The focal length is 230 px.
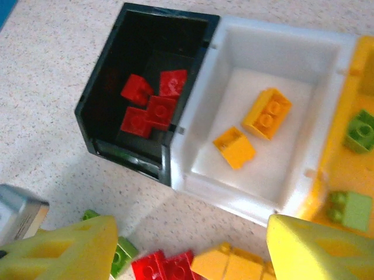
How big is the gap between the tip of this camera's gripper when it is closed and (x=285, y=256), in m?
0.036

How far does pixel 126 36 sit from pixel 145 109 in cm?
9.2

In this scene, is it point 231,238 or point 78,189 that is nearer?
point 231,238

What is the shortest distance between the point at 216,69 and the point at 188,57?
0.317ft

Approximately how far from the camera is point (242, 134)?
240 millimetres

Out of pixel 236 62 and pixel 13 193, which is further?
pixel 236 62

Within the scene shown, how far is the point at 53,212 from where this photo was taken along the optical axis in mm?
320

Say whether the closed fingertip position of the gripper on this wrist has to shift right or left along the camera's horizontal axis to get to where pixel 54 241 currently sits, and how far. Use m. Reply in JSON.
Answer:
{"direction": "left", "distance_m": 0.043}

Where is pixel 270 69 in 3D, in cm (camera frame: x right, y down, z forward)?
(9.6, -8.5, 26.7)

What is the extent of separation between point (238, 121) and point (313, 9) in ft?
0.563

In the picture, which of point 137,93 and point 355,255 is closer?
point 355,255

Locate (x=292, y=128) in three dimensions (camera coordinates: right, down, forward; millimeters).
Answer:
(118, -16, 258)

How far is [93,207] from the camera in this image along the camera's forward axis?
305mm

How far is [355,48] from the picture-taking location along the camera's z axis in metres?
0.186

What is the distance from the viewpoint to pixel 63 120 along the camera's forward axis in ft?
1.147

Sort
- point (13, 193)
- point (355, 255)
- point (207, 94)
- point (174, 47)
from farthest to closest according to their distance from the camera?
point (174, 47) → point (207, 94) → point (13, 193) → point (355, 255)

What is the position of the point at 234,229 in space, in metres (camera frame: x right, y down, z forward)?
(0.052, 0.098, 0.254)

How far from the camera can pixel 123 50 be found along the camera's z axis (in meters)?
0.274

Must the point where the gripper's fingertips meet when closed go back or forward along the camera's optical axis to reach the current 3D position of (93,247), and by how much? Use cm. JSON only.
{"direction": "back", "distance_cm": 2.0}

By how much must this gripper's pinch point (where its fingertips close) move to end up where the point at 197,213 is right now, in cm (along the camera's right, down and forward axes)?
(1.0, 4.9, 17.6)

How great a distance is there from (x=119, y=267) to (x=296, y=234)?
9.65 inches

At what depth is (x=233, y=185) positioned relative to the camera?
0.263 m

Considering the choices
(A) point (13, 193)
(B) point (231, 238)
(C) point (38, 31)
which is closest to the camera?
(A) point (13, 193)

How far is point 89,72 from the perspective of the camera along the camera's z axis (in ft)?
1.170

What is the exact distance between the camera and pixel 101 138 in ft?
0.943

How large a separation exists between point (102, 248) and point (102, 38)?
36.6 centimetres

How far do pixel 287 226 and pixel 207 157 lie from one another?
0.662 ft
